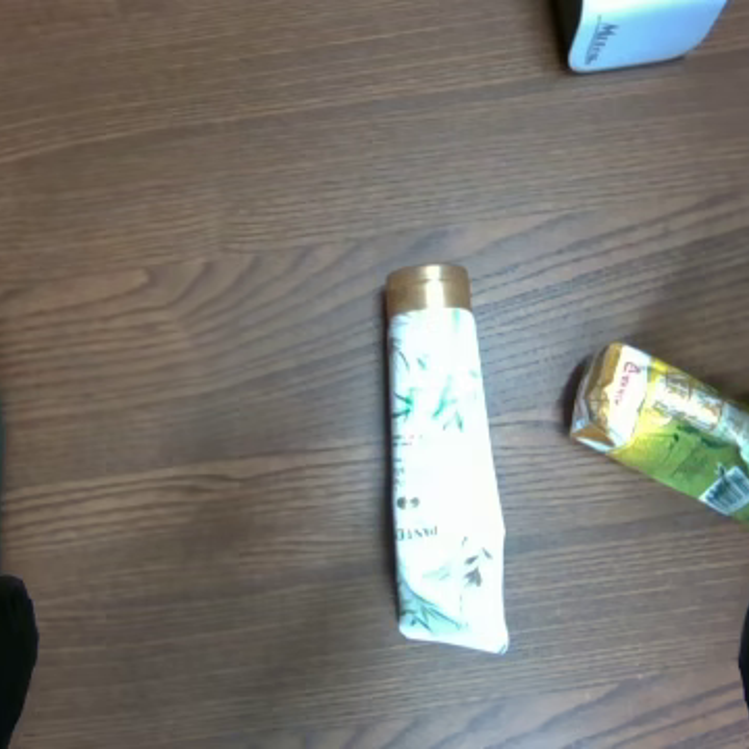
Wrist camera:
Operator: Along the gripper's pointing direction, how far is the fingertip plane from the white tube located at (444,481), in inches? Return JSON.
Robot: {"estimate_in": 8.8}
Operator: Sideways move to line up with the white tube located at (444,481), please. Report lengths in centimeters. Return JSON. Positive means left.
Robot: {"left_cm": -3.6}
